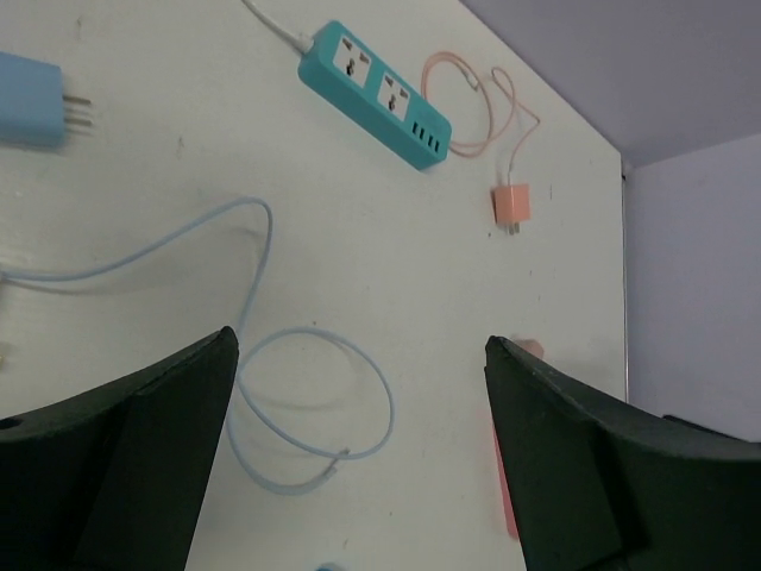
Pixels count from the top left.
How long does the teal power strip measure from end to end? About 15.6 cm, I think.
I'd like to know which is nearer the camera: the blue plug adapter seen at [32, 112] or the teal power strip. The blue plug adapter is closest.
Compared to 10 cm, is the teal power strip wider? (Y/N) N
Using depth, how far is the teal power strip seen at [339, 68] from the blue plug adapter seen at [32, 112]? Best guess: 22.1 cm.
